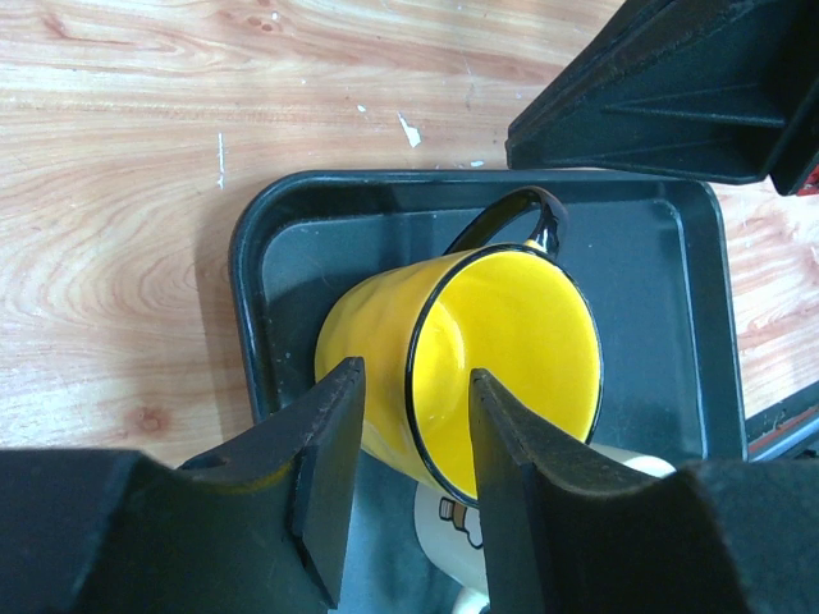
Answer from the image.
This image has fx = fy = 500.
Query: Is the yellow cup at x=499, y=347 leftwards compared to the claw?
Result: Nope.
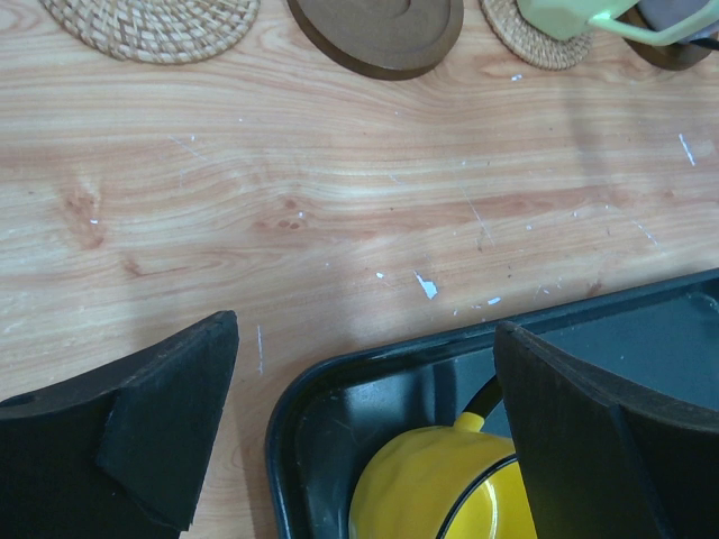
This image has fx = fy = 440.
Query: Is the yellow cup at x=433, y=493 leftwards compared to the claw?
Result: Nope.
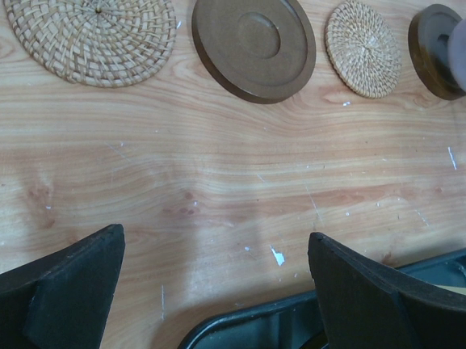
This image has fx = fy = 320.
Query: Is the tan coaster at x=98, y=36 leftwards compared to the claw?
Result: Yep.
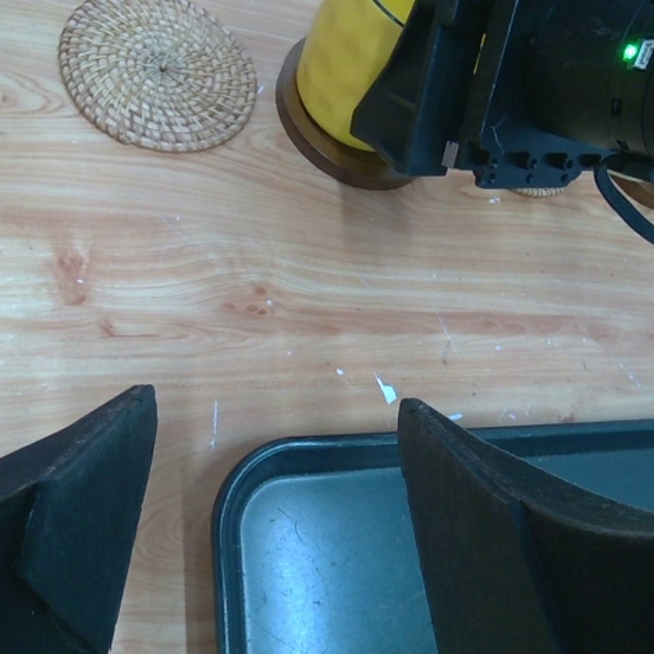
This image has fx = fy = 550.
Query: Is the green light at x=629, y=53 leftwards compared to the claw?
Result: Nope.
